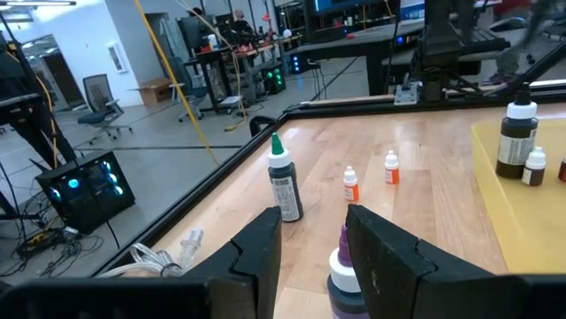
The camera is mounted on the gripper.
Input: how much do we translate the arm in the plane normal to the approach direction to target the purple bottle at [345, 291]
Measure in meters.
Output: right: 0.035 meters and down: 0.111 meters
Input: depth of the purple bottle at [345, 291]
Measure in meters.
Output: 0.216 meters
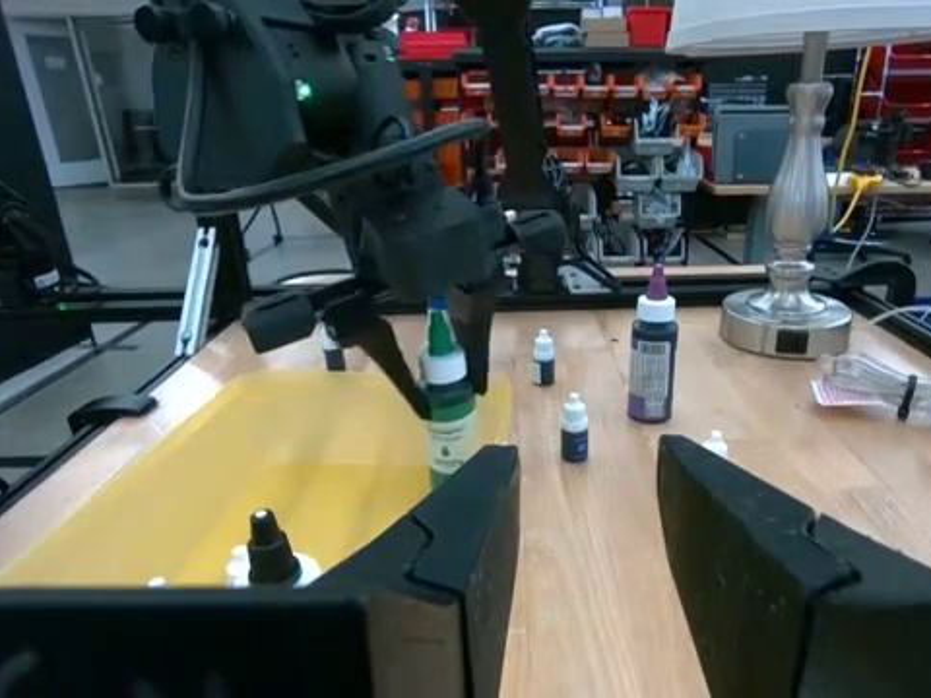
Input: depth of the green bottle at [445, 375]
Measure in meters.
Output: 0.359 meters
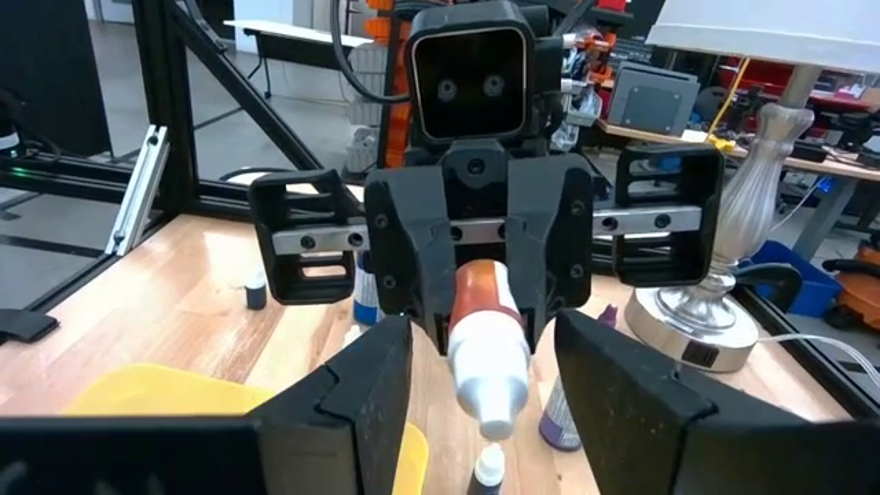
Input: depth of the yellow tray at [147, 389]
Measure in meters.
Output: 0.255 meters
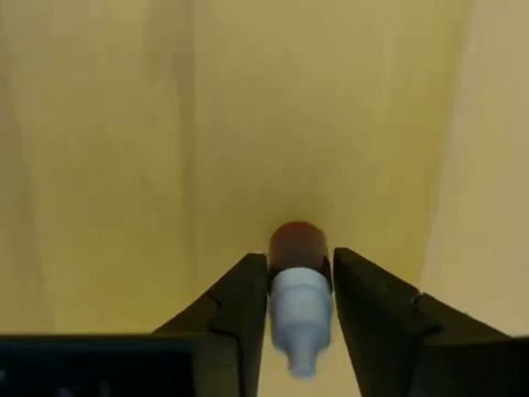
Input: depth of the white cap at [300, 296]
Measure in meters.
Output: 0.088 meters
